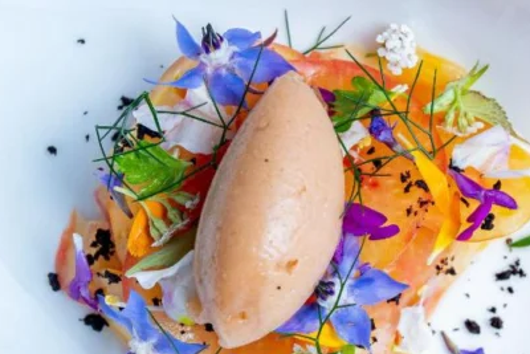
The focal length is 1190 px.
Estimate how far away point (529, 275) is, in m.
0.27
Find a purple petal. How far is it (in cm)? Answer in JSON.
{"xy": [81, 276], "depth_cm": 24.9}
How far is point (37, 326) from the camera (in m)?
0.26
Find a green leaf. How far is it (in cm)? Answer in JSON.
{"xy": [150, 169], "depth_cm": 23.3}
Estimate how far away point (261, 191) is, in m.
0.22
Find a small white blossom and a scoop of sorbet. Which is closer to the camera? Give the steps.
Small white blossom: at (398, 48), depth ≈ 24.9 cm
Scoop of sorbet: at (269, 216), depth ≈ 21.7 cm
Comparison: 21.7 < 24.9
Closer: scoop of sorbet
